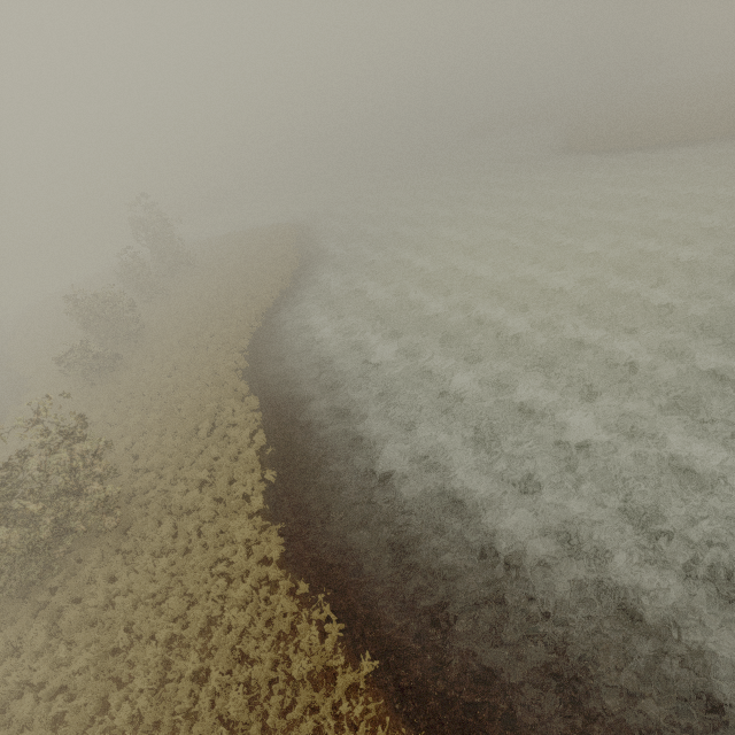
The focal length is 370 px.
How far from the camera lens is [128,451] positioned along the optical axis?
700 inches

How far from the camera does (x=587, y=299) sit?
20312 mm

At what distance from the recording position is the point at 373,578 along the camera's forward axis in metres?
11.1

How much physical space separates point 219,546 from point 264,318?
1693 centimetres

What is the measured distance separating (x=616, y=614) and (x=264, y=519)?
10.9 meters

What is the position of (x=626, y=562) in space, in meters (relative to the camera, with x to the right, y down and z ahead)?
(7.08, 5.32, 10.05)

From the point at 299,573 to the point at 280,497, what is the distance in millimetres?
3116

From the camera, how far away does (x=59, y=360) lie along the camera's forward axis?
871 inches

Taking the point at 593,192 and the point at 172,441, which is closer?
the point at 172,441

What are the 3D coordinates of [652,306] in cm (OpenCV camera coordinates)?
(1441, -310, 1856)

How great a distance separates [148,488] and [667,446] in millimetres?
19870

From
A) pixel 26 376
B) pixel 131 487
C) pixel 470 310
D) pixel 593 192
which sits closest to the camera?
pixel 131 487

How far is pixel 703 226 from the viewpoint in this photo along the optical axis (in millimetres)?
23547

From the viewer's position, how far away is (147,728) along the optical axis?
30.5ft

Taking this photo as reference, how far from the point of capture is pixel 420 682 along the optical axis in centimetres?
895

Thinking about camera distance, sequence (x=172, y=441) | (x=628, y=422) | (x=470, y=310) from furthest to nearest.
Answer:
(x=470, y=310) > (x=172, y=441) > (x=628, y=422)

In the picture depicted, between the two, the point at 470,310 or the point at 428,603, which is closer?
the point at 428,603

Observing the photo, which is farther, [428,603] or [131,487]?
[131,487]

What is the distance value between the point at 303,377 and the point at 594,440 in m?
13.7

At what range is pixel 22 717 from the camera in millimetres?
9984

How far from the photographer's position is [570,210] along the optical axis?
1203 inches
